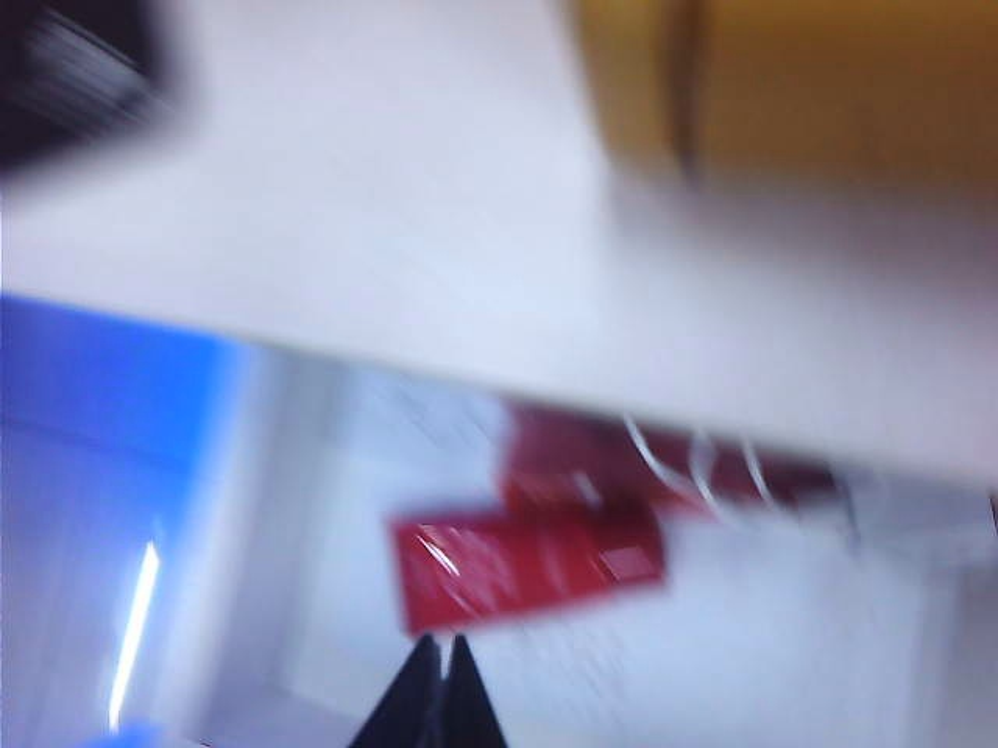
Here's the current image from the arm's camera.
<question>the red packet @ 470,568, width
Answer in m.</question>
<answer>0.039 m.</answer>
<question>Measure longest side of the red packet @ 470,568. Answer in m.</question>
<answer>0.117 m.</answer>
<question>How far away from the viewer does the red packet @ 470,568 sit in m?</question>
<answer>0.306 m.</answer>
